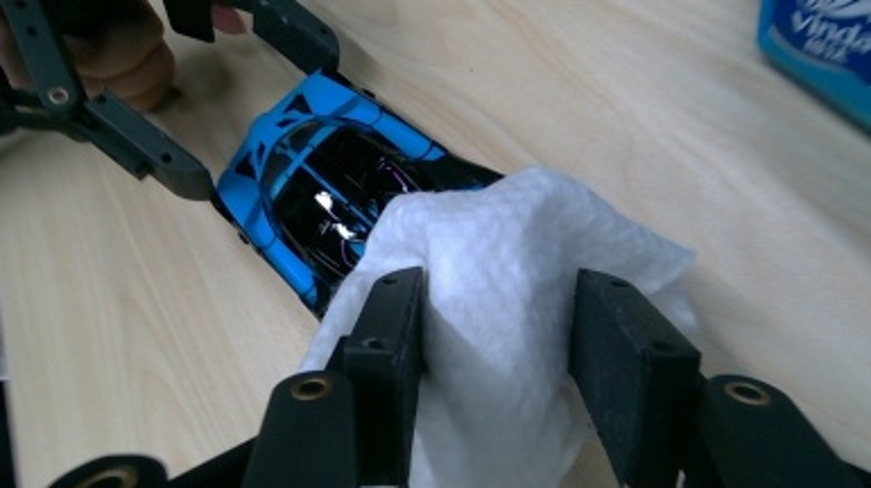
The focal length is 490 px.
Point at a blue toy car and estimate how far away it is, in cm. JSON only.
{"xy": [331, 154], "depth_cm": 16.5}
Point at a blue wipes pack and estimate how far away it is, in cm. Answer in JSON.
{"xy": [844, 44], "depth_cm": 10.9}
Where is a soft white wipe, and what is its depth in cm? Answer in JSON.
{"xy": [501, 242], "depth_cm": 8.6}
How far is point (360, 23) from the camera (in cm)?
22.2
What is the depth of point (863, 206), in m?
0.120
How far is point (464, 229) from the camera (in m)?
0.088
